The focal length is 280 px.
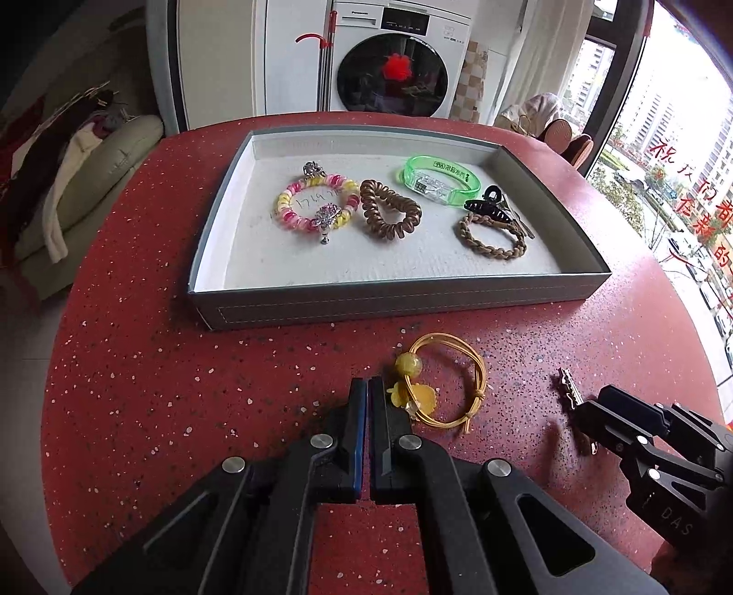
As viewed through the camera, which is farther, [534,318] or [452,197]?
[452,197]

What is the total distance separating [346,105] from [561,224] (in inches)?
46.07

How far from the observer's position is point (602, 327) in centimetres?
18.2

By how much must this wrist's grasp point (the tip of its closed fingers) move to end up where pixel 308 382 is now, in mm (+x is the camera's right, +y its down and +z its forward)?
(-30, 0, 4)

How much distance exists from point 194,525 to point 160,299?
0.157 meters

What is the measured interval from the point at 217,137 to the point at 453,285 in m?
0.377

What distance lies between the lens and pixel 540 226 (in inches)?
9.32

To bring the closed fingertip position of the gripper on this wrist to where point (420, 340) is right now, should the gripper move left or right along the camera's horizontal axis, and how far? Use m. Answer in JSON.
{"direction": "right", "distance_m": 0.027}

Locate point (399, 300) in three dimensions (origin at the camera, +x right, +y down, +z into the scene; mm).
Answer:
(15, -7, 144)

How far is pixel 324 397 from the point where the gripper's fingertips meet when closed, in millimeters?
23

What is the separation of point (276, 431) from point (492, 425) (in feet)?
0.359

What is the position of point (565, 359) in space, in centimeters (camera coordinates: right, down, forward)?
(13.5, 3.2, 15.9)

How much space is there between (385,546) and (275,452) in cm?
6.7

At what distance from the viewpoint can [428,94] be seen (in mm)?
978

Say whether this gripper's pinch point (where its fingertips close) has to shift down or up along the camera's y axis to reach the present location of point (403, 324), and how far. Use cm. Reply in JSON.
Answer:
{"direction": "up", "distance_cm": 2.8}

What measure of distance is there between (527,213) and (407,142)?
0.485 feet

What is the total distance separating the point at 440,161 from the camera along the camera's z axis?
257 mm

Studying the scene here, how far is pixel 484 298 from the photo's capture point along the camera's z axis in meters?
0.159

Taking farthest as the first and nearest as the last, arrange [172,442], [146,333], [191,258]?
[191,258] > [146,333] > [172,442]

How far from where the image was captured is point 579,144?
0.684 m

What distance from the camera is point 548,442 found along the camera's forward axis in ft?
0.416

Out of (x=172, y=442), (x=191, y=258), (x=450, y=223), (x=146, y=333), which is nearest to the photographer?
(x=172, y=442)

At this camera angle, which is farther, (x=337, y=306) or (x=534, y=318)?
(x=534, y=318)

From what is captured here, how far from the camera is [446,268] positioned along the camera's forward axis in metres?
0.184

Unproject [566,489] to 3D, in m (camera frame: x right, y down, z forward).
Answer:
(0.115, 0.102, 0.110)

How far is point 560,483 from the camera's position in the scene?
11.3cm

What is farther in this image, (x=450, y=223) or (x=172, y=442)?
(x=450, y=223)
